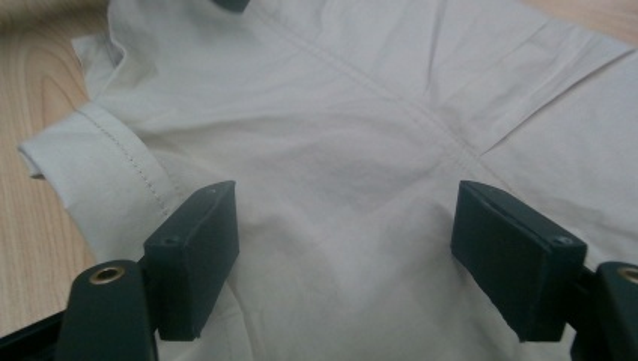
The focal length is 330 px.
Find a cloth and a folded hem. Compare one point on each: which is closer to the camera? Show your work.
Cloth: pixel (339, 128), depth ≈ 13.5 cm
Folded hem: pixel (83, 158), depth ≈ 8.2 cm
Comparison: 8.2 < 13.5
Closer to the camera: folded hem
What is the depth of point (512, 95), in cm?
14.1
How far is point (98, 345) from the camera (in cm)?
4.6
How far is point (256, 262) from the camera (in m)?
0.105
